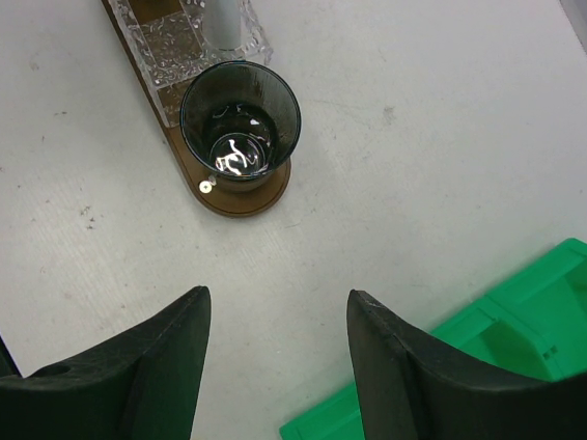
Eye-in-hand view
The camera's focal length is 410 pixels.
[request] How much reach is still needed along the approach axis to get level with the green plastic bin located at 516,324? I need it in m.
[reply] In the pointing direction, the distance still to close between the jaws and the green plastic bin located at 516,324 is 0.104 m.
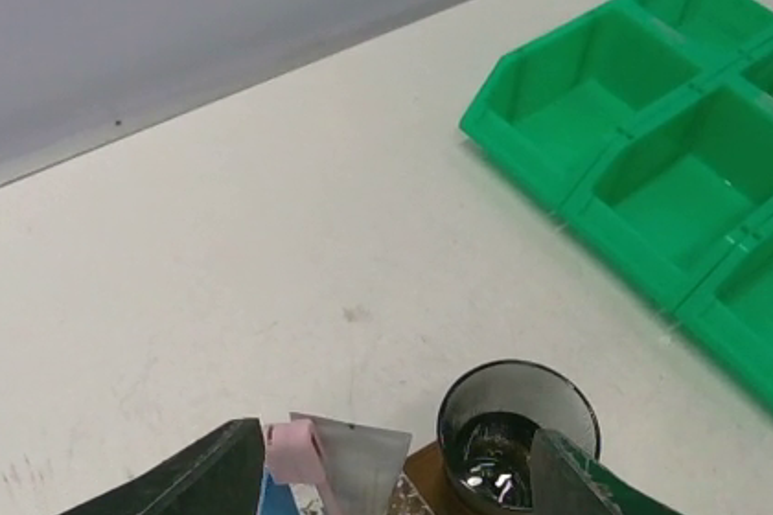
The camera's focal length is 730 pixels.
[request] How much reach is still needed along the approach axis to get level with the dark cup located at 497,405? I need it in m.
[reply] In the pointing direction, the distance still to close between the jaws and the dark cup located at 497,405 is 0.157 m.
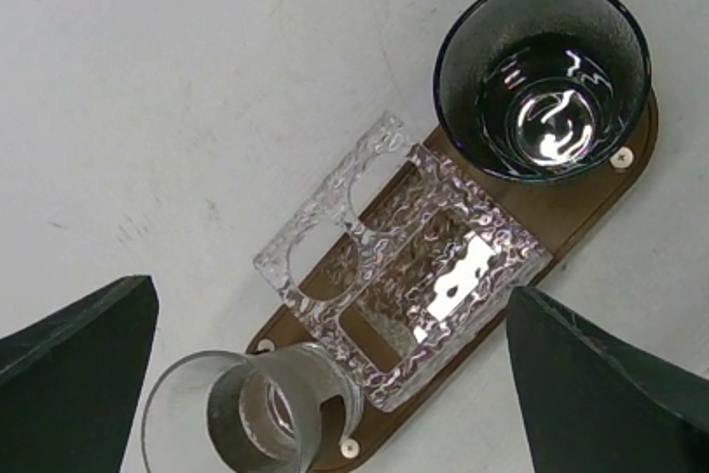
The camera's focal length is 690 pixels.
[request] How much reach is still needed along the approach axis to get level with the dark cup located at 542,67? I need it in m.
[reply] In the pointing direction, the distance still to close between the jaws and the dark cup located at 542,67 is 0.177 m.
